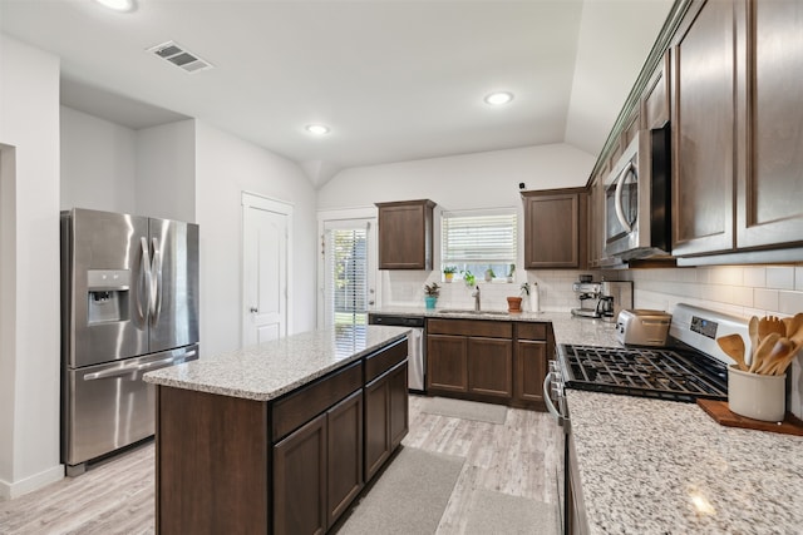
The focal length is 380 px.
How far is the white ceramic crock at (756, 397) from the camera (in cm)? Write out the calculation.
Edge pixels: (727, 393), (785, 393)
Real span parallel to the image plane: about 16.5 cm
Span in pixels = 785 - 727 = 58 px
Distance = focal length * real span / span in pixels = 380 * 16.5 / 58 = 108.1 cm
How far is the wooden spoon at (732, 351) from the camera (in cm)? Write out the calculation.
Edge pixels: (731, 333), (741, 370)
Real span parallel to the image plane: about 12.1 cm
Span in pixels = sqrt((741 - 731)^2 + (370 - 333)^2) = 38 px
Distance = focal length * real span / span in pixels = 380 * 12.1 / 38 = 121.0 cm
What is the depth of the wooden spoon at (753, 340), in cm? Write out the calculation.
Edge pixels: (751, 316), (751, 365)
Real span parallel to the image plane: about 15.1 cm
Span in pixels = 365 - 316 = 49 px
Distance = focal length * real span / span in pixels = 380 * 15.1 / 49 = 117.1 cm
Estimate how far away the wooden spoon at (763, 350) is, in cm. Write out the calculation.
Edge pixels: (775, 333), (756, 372)
Real span parallel to the image plane: about 12.6 cm
Span in pixels = sqrt((775 - 756)^2 + (372 - 333)^2) = 43 px
Distance = focal length * real span / span in pixels = 380 * 12.6 / 43 = 111.3 cm
